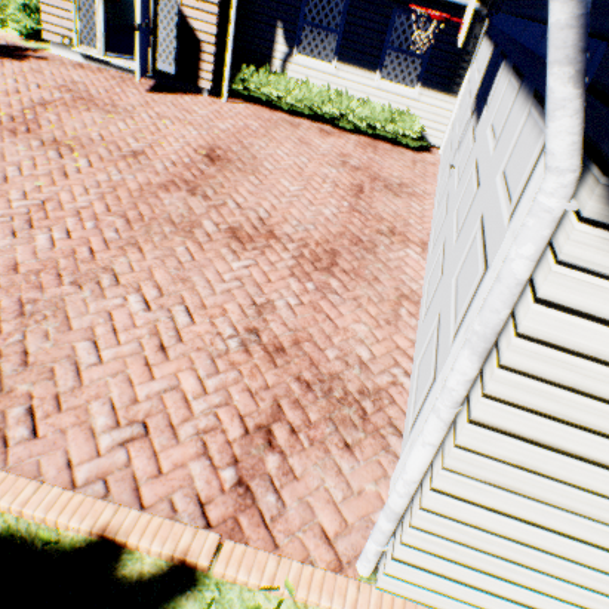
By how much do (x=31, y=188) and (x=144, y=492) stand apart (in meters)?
4.53

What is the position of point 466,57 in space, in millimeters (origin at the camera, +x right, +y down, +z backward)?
(3538, -5412, -9627)

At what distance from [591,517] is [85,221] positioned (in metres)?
5.64

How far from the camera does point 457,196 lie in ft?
16.8

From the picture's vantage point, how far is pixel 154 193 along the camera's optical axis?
661 centimetres

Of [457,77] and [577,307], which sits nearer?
[577,307]

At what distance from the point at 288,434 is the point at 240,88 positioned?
30.6 ft

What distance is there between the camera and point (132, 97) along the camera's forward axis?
974 cm

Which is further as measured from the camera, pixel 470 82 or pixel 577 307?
pixel 470 82

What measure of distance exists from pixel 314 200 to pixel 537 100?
15.8ft

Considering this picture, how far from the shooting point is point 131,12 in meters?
13.9

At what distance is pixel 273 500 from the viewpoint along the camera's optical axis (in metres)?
3.40

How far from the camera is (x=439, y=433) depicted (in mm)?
2199

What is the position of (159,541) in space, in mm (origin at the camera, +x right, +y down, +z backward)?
(-833, 1378, -3028)

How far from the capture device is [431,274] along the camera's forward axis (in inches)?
205

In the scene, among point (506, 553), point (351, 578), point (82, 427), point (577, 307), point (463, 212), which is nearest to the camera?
point (577, 307)

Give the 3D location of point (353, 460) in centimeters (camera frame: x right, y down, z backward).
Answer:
(39, 118, -374)

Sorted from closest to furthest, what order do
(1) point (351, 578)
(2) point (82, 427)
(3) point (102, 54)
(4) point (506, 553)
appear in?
1. (4) point (506, 553)
2. (1) point (351, 578)
3. (2) point (82, 427)
4. (3) point (102, 54)

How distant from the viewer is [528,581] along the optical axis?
2.54 m

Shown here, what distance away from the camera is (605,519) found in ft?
7.02

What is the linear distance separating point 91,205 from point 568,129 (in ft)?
19.3

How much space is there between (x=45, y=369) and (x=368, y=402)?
8.58ft
